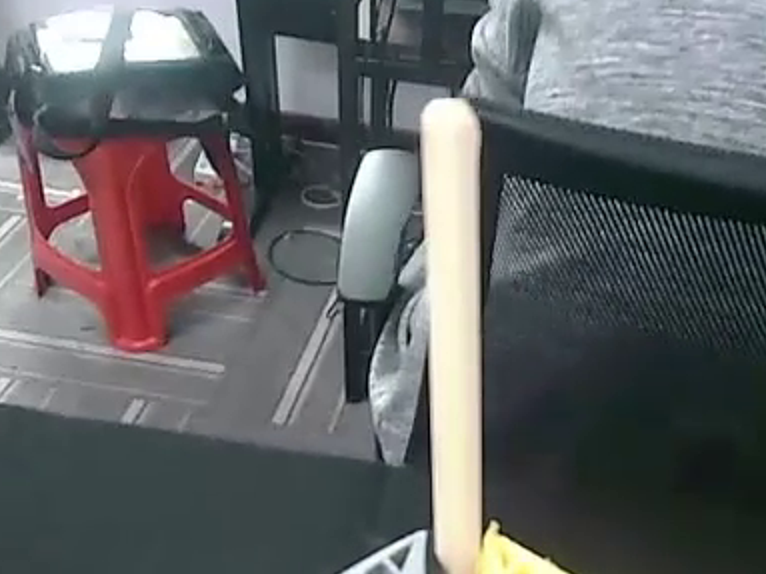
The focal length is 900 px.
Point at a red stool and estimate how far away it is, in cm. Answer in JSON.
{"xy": [135, 197], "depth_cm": 149.3}
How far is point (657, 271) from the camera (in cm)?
55.0
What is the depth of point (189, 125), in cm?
148.8
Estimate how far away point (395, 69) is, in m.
1.25
